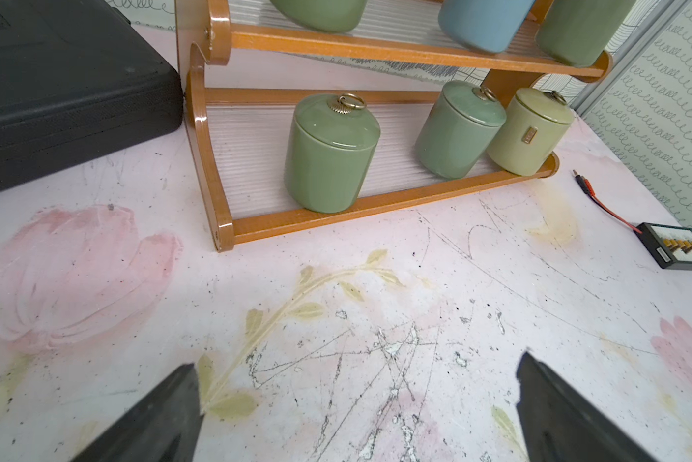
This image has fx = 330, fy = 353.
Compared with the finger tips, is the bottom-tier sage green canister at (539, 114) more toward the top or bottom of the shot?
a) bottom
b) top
b) top
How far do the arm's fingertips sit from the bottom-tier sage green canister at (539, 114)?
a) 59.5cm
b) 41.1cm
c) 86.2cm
b) 41.1cm
